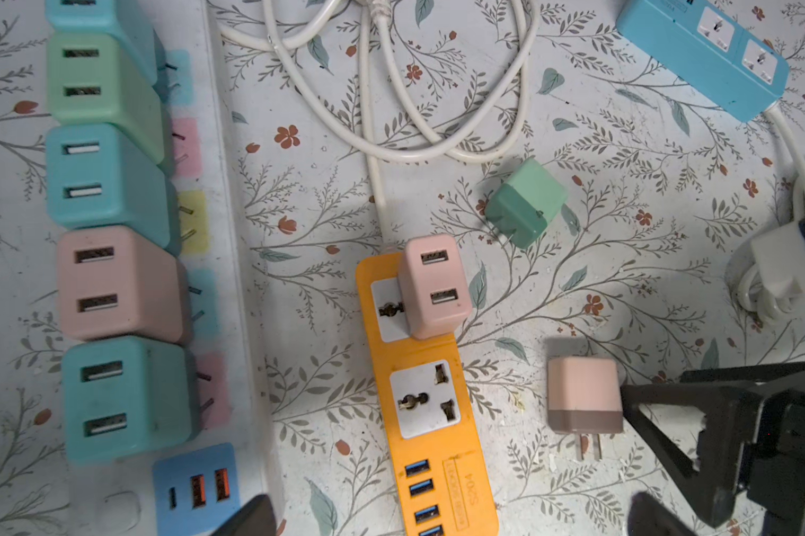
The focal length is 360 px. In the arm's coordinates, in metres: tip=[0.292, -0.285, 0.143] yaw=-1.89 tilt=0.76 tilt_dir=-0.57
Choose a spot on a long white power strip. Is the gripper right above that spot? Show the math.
Long white power strip: at (219, 158)
Going straight down, the gripper lands at: (406, 463)
Error right in the picture: about -0.109 m
Error up in the picture: about 0.154 m
Picture right, in the arm's axes = (cos(yaw), sin(yaw)) = (cos(-1.89), sin(-1.89)) = (-0.314, -0.949)
Picture up, in the arm's axes = (-sin(yaw), cos(yaw)) = (0.949, -0.314)
Move = error right * picture right + error up * picture up = -0.109 * (-0.314, -0.949) + 0.154 * (0.949, -0.314) = (0.180, 0.055) m
Goal = tip + move = (0.292, -0.285) + (0.180, 0.055) = (0.472, -0.230) m
Length of the move = sqrt(0.180^2 + 0.055^2) = 0.188 m
Lined up (within 0.02 m)? 0.188 >= 0.02, so no
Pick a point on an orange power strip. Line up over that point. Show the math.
Orange power strip: at (426, 410)
Going straight down, the gripper lands at: (406, 463)
Error right in the picture: about 0.011 m
Error up in the picture: about 0.025 m
Picture right, in the arm's axes = (cos(yaw), sin(yaw)) = (cos(-1.89), sin(-1.89)) = (-0.314, -0.949)
Picture up, in the arm's axes = (-sin(yaw), cos(yaw)) = (0.949, -0.314)
Move = error right * picture right + error up * picture up = 0.011 * (-0.314, -0.949) + 0.025 * (0.949, -0.314) = (0.020, -0.018) m
Goal = tip + move = (0.292, -0.285) + (0.020, -0.018) = (0.312, -0.303) m
Length of the move = sqrt(0.020^2 + (-0.018)^2) = 0.027 m
Lined up before the move (within 0.02 m)? 0.027 >= 0.02, so no
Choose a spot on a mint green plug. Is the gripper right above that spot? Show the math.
Mint green plug: at (528, 206)
Going straight down, the gripper lands at: (406, 463)
Error right in the picture: about 0.079 m
Error up in the picture: about 0.150 m
Picture right, in the arm's axes = (cos(yaw), sin(yaw)) = (cos(-1.89), sin(-1.89)) = (-0.314, -0.949)
Picture up, in the arm's axes = (-sin(yaw), cos(yaw)) = (0.949, -0.314)
Move = error right * picture right + error up * picture up = 0.079 * (-0.314, -0.949) + 0.150 * (0.949, -0.314) = (0.118, -0.122) m
Goal = tip + move = (0.292, -0.285) + (0.118, -0.122) = (0.410, -0.407) m
Length of the move = sqrt(0.118^2 + (-0.122)^2) = 0.170 m
Lined up (within 0.02 m)? 0.170 >= 0.02, so no
